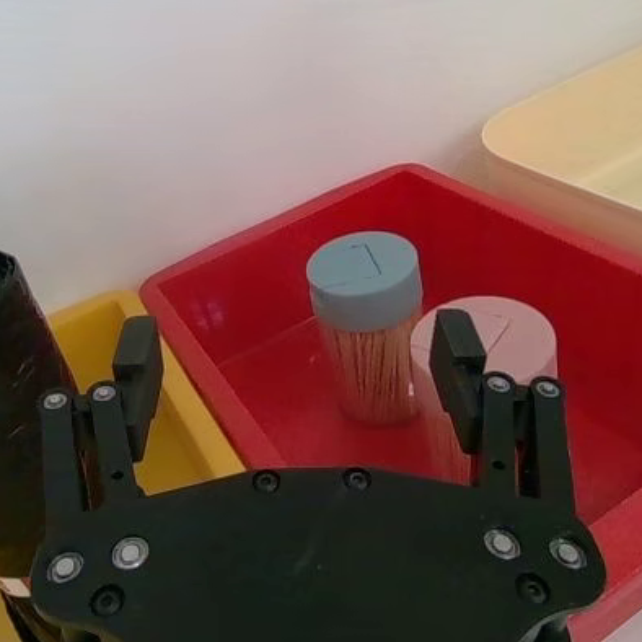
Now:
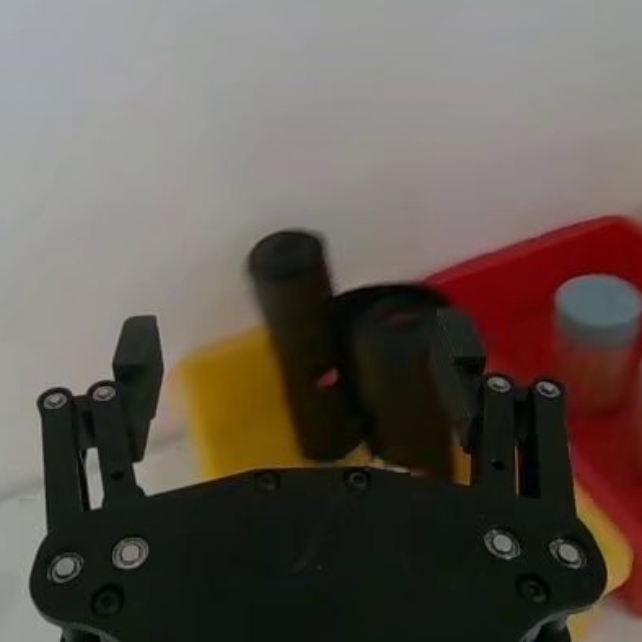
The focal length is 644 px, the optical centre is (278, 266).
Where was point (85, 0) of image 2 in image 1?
out of view
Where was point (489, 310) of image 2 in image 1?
[258, 304]
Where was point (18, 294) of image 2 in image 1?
out of view
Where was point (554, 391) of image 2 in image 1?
on the gripper
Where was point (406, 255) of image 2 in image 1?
[123, 240]
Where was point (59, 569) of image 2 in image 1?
on the gripper
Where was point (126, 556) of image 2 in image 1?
on the gripper
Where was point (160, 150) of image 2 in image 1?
out of view
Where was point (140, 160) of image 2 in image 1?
out of view
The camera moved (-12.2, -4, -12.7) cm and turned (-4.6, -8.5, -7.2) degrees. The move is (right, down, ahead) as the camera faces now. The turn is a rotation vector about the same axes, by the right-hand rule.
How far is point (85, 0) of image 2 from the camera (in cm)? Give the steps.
Same point in image 1: out of view, so can't triangulate
Depth by eye ~ 32.5 cm
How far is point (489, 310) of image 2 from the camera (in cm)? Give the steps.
Same point in image 1: (258, 304)
Lens distortion: small
Corrected for the turn = (258, 304) rotated by (4.6, 8.5, 7.2) degrees = (352, 256)
Parallax in x = 352 - 489 = -137 px
Pixels from centre = 352 - 278 = 74 px
Depth = (focal length * move right - pixels from centre * move ahead) / parallax = (644 * (-12.2) - 74 * (-12.7)) / (-137) = (-7856.8 - (-939.8)) / (-137) = -6917 / (-137) = 50.5 cm
